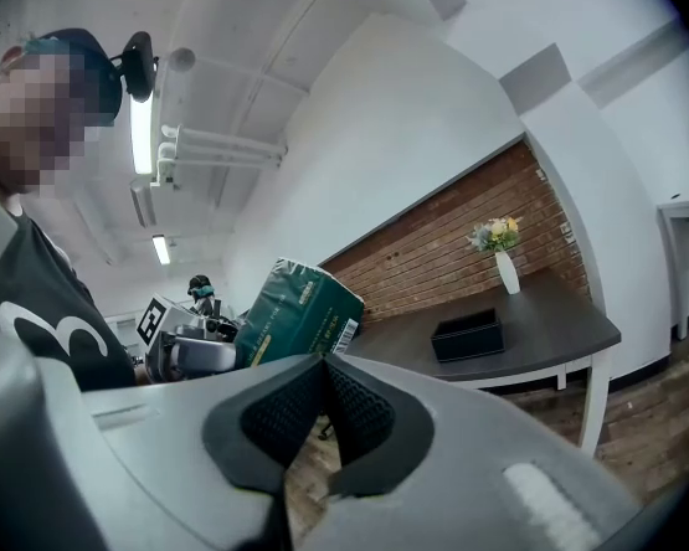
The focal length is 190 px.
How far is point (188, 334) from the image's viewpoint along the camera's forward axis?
6.92 inches

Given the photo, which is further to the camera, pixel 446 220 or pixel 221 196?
pixel 221 196

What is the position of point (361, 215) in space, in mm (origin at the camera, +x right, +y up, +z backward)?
(128, 430, -1303)

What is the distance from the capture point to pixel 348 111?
1.160m

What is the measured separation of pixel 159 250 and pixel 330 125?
3569mm

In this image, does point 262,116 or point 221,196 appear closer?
point 262,116

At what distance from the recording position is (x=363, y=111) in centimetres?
108.2

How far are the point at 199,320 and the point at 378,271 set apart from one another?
52.26 inches

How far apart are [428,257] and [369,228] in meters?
0.443

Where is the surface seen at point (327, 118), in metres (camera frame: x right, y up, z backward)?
(-0.123, 1.350, -1.310)

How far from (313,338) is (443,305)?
1.141 meters

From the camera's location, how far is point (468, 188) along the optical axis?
908 millimetres

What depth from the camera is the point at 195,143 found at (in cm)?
120.8

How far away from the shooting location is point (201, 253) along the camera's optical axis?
3.687 metres

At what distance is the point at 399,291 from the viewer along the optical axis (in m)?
1.355

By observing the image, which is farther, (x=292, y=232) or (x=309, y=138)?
(x=292, y=232)

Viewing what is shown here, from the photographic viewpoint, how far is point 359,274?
1586 mm

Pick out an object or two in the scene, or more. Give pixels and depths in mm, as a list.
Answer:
- black open container (467, 338): 462 mm
- packet (297, 313): 140 mm
